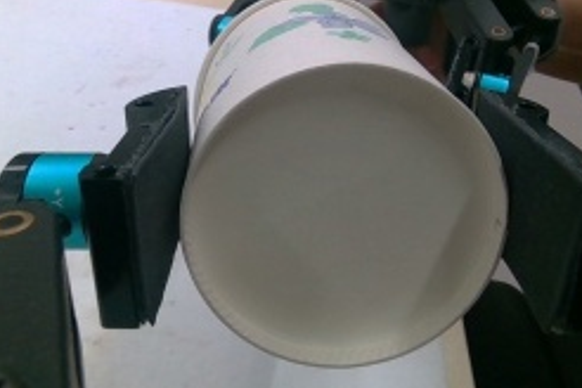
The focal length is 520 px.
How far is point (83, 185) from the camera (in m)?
0.074
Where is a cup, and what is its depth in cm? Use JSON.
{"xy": [339, 192], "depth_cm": 8.5}
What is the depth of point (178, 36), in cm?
45.2
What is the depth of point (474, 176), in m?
0.085
